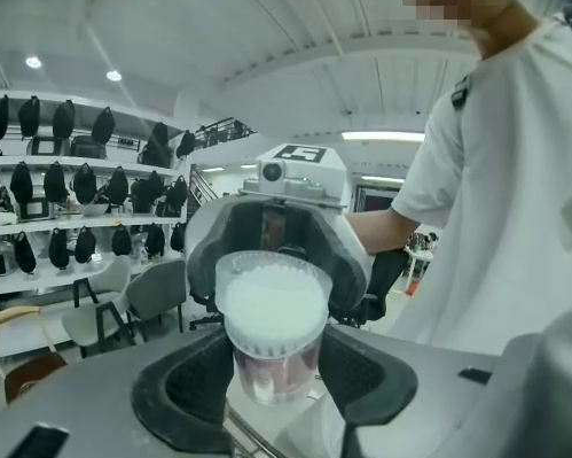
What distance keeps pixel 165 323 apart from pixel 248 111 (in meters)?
3.153

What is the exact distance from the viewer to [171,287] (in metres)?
0.973

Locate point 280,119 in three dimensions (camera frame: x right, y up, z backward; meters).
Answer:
(-0.081, 1.993, -2.921)

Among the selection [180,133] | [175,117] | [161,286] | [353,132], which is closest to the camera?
[161,286]

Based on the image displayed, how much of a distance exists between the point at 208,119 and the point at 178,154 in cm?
529.1

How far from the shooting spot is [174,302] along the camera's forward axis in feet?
3.396

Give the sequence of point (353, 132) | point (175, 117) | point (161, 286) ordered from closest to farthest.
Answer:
point (161, 286), point (175, 117), point (353, 132)

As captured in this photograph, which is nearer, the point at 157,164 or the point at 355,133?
the point at 157,164

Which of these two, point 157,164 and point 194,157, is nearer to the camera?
point 157,164

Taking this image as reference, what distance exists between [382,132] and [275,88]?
1532 mm

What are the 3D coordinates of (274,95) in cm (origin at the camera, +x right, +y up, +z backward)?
(-13.7, 192.8, -219.7)

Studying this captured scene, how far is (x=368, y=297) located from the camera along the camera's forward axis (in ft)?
4.010

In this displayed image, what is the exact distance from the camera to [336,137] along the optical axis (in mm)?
3362

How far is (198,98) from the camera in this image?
1801mm

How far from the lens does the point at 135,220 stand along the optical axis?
107.6 centimetres

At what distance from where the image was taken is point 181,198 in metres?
1.382

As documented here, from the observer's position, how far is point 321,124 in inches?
116.27

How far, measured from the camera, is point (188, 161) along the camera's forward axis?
55.41 inches

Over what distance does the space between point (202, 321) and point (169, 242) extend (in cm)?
84.4

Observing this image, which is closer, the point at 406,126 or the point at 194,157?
the point at 406,126

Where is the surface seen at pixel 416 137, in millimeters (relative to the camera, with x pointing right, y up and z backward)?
(1704, 1215, -1868)

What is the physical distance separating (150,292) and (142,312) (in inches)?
6.14

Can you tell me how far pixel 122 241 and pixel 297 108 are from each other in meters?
2.890
